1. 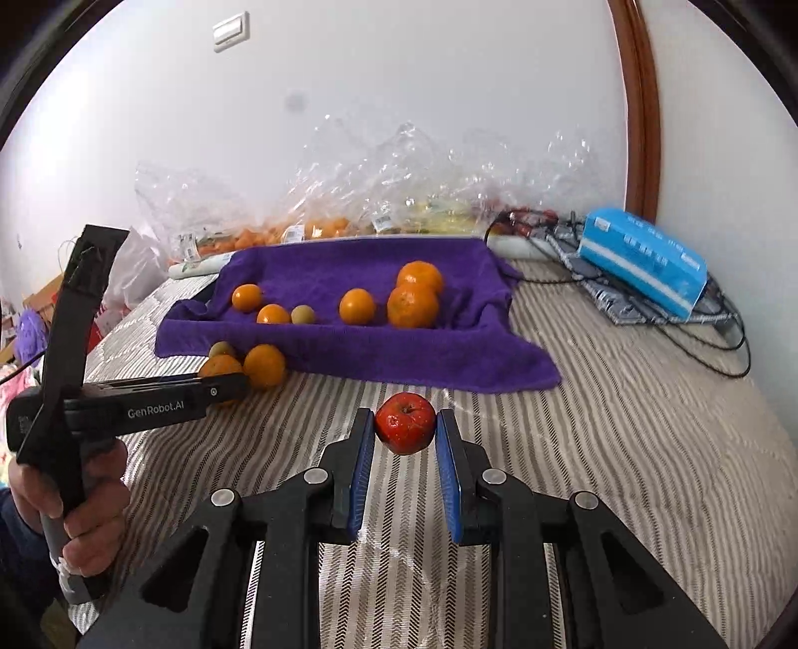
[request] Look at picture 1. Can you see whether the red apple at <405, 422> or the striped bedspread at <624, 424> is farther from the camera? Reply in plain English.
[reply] The striped bedspread is the farther one.
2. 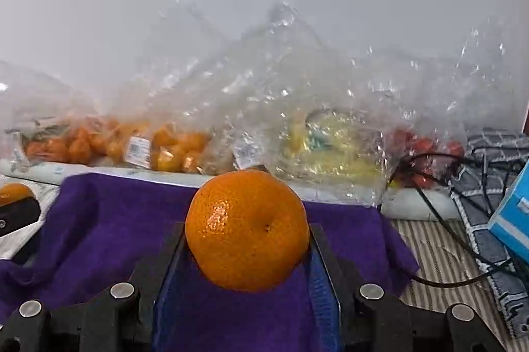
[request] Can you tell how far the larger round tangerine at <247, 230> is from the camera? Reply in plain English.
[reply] Around 3.8 in.
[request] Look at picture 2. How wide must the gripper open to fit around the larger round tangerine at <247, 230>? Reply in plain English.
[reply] I'd put it at 1.6 in.
